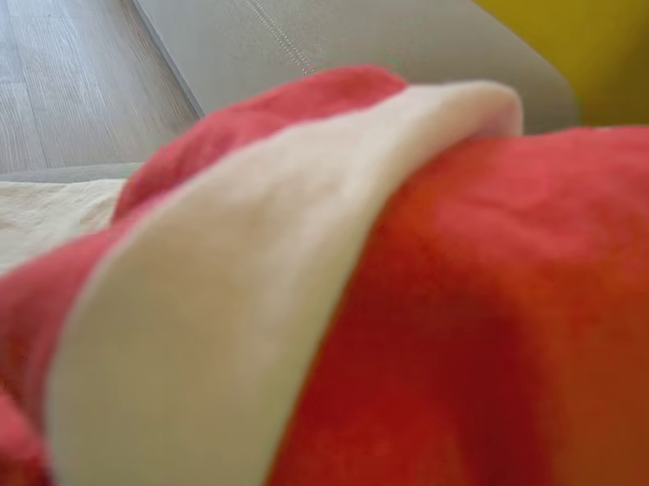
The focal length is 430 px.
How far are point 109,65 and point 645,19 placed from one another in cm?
107.1

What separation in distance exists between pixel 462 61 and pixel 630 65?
11.53 inches

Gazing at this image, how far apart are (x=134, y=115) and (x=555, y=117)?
2.661 feet

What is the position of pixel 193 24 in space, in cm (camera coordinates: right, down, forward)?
(-22.9, -38.6, 81.9)

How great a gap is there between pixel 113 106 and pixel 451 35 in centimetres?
69.5

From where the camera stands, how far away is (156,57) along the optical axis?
1.132 meters

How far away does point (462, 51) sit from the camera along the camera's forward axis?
627mm

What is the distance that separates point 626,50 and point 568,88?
0.097 meters

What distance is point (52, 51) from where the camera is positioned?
1056 mm

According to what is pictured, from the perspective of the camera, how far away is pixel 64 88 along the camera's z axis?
0.969 metres

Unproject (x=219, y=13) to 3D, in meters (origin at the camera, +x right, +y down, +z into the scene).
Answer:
(-0.159, -0.356, 0.714)

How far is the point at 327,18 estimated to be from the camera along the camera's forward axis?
2.002 ft

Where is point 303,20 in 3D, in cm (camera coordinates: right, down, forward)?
(-2.6, -30.1, 60.8)

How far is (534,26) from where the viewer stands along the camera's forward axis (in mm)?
751

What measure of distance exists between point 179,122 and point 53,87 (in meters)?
0.254

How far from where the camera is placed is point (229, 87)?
2.366 ft

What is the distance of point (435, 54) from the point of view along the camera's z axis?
1.966 feet

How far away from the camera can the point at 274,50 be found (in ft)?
1.951
